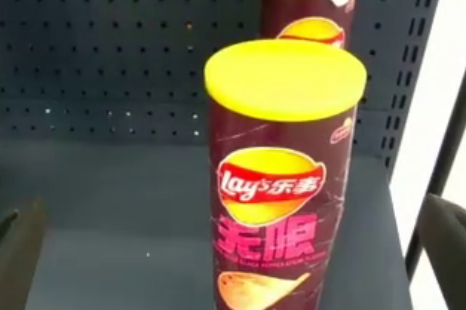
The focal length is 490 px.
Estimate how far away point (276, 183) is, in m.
0.214
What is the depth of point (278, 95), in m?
0.193
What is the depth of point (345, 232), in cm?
42.8
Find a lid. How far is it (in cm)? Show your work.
Position in the image: (275, 79)
Opposite edges: (205, 80), (365, 80)
Size in the image = 365 − 205 = 160 px
True size ≈ 6.5 cm
Depth = focal length × true size / size in the image = 490 × 6.5 / 160 = 19.9 cm
